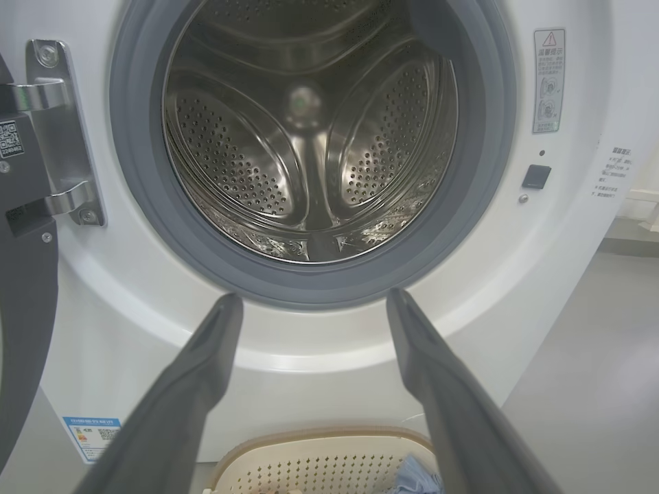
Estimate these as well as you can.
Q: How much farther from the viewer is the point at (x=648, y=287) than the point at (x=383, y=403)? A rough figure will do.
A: 72 cm
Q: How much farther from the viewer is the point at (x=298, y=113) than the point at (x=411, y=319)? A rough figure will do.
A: 50 cm
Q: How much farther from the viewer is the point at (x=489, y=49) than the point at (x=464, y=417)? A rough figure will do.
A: 20 cm
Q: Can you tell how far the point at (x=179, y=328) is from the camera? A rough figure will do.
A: 35 cm
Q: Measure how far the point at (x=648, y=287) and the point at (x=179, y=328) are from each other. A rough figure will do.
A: 151 cm
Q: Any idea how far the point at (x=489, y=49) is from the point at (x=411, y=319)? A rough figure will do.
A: 27 cm
